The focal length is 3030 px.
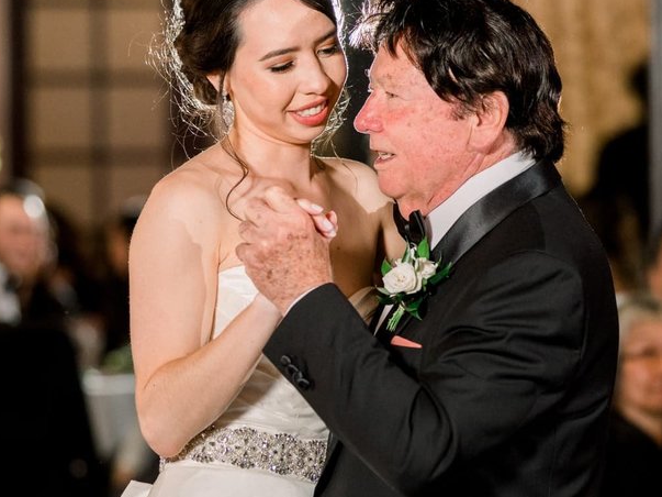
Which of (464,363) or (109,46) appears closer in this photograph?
(464,363)

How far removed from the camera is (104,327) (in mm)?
13088

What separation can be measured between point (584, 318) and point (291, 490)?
0.86 metres

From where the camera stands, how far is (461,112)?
347cm

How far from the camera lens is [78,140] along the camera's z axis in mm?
17477

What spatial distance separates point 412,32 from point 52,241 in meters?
9.81

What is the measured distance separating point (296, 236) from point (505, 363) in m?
0.29

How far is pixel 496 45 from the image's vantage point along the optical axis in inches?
136

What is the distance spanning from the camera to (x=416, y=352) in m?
3.49

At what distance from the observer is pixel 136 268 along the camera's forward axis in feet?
13.1

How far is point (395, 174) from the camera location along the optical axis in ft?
11.7

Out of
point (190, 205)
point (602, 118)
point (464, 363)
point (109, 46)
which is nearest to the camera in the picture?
point (464, 363)

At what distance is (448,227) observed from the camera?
11.8ft

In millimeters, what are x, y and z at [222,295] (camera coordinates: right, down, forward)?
(-146, 63, 4089)

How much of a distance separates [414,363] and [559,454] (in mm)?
196

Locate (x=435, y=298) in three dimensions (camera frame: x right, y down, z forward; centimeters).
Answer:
(12, 6, 355)

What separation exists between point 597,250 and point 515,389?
0.95 ft

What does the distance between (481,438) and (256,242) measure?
1.19 feet

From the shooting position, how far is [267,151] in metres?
4.28

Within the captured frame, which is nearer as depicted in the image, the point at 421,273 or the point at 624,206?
the point at 421,273

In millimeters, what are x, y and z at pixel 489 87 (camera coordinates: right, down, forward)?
(180, -183, 3452)

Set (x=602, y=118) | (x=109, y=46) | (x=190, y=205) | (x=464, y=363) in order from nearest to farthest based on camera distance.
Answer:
(x=464, y=363), (x=190, y=205), (x=602, y=118), (x=109, y=46)

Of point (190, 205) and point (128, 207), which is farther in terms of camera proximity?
point (128, 207)
